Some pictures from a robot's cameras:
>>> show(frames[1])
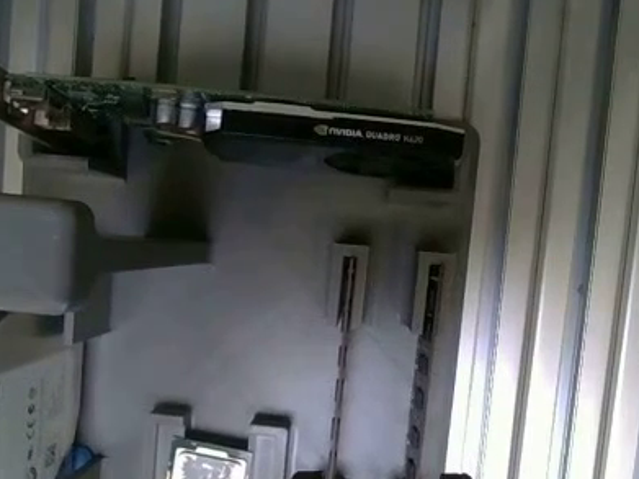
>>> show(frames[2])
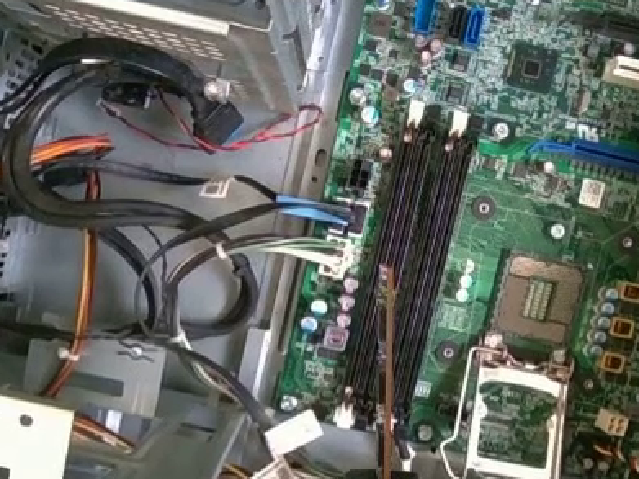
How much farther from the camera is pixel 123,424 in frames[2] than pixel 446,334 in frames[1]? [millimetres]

44

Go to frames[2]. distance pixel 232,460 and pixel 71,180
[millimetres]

160

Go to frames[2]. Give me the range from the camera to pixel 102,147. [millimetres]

307

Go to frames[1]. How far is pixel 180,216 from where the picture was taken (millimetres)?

294

